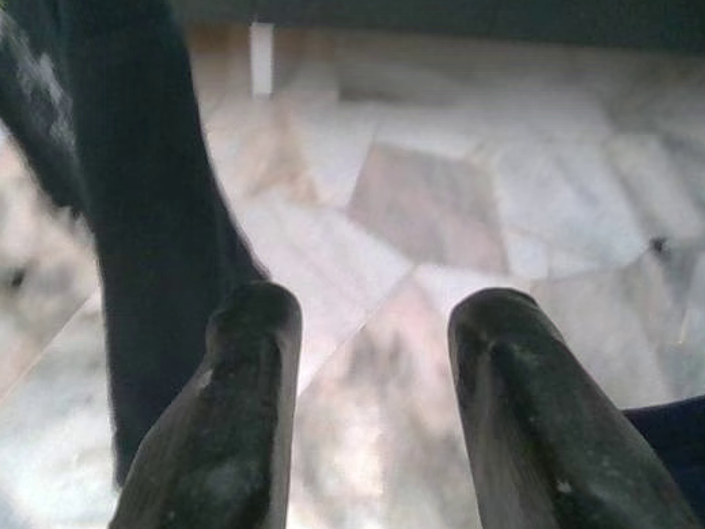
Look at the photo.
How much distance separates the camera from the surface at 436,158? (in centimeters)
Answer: 107.5 cm.
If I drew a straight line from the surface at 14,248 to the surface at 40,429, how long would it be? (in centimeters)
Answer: 31.7 cm.
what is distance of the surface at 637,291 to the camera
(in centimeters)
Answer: 94.1 cm.
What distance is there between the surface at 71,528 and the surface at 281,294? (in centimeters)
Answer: 71.4 cm.
